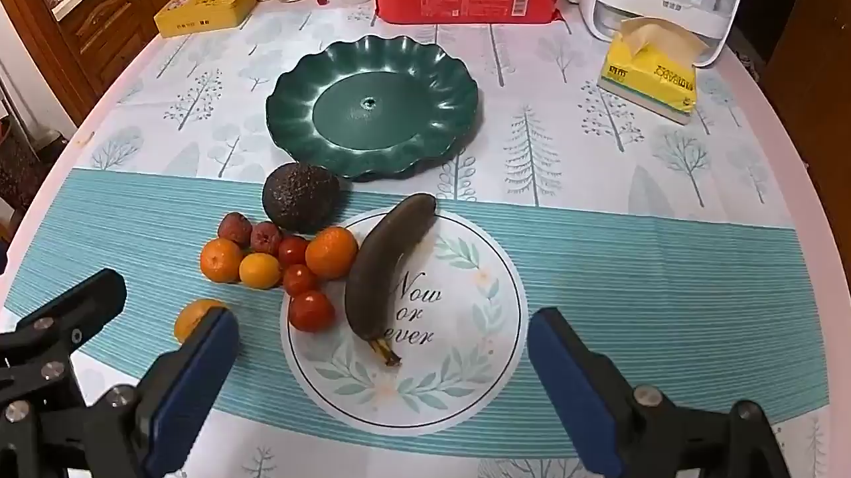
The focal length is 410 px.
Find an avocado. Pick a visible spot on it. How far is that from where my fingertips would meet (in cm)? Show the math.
Where the fingertips would meet: pixel (386, 310), depth ~ 12.9 cm
Avocado: pixel (301, 193), depth ~ 33.9 cm
Forward = object depth - fingertip depth = 33.9 - 12.9 = 21.0 cm
Right of the fingertips ~ -7.0 cm
Down from the fingertips ~ -4.1 cm
Distance = sqrt(forward**2 + right**2 + down**2) = sqrt(21.0**2 + (-7.0)**2 + (-4.1)**2) = 22.5 cm
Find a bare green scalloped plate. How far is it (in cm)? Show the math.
Pixel: (375, 106)
Edges: (266, 116), (477, 96)
Size in the image = sqrt((477 - 266)**2 + (116 - 96)**2) = 212 px
Actual size ~ 23.8 cm
Depth = focal length * actual size / size in the image = 410 * 23.8 / 212 = 46.0 cm
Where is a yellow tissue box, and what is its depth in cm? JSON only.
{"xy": [648, 67], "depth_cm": 40.8}
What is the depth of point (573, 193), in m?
0.38
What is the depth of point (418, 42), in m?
0.50
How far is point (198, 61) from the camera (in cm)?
57.6
